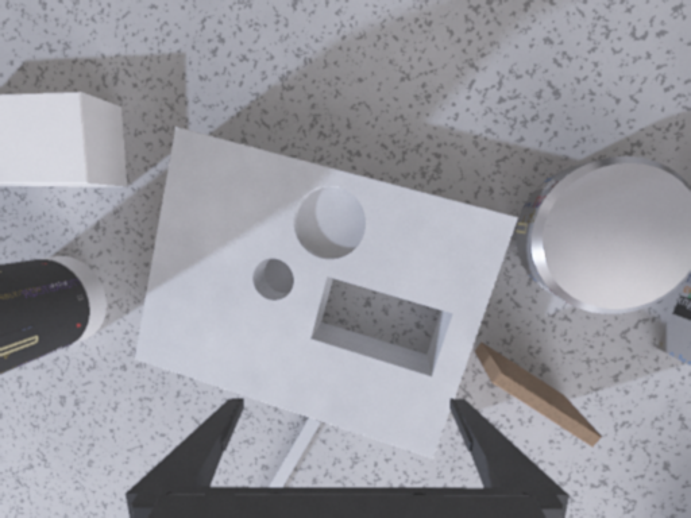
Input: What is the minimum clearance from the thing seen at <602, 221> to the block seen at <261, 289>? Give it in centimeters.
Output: 1.0 cm
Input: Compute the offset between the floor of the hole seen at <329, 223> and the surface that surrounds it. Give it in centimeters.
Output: 0.8 cm
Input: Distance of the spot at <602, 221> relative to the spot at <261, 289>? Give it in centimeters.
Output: 19.7 cm
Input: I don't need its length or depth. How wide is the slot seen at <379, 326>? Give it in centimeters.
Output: 4.1 cm
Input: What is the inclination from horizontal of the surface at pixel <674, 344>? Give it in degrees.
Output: 90 degrees
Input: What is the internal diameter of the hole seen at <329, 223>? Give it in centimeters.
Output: 4.3 cm
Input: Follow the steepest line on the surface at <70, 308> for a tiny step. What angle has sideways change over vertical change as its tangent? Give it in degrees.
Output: 0 degrees
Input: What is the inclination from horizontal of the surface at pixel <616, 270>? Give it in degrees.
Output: 0 degrees
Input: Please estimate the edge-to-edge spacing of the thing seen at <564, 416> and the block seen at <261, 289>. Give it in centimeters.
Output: 1.2 cm
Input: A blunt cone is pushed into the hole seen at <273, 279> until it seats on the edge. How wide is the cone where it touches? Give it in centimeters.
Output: 2.6 cm
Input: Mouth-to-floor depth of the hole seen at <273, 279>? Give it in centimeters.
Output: 2.1 cm
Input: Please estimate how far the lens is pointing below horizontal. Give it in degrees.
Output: 79 degrees
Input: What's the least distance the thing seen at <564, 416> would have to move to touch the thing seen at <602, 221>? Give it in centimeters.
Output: 5.0 cm
